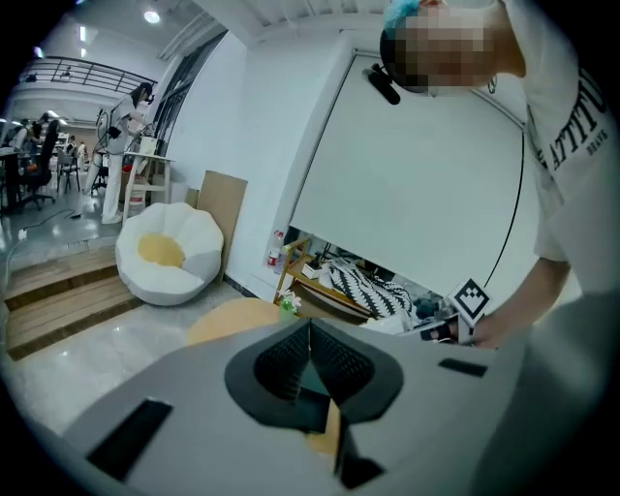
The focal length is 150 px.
depth from camera for pixel (336, 300)
No need to be exact. Tell me briefly.

Estimated at 1000mm.

depth from camera for pixel (272, 216)
No need to be exact. Tell me briefly.

Estimated at 1028mm.

depth from camera for pixel (305, 303)
No need to be exact. Tell me briefly.

Estimated at 872mm.

depth from camera for pixel (364, 116)
No need to be exact. Tell me briefly.

Estimated at 859mm.

depth from camera for pixel (423, 250)
No need to be exact. Tell me briefly.

Estimated at 926mm.

depth from camera for pixel (365, 191)
No need to be exact. Tell me briefly.

Estimated at 986mm.

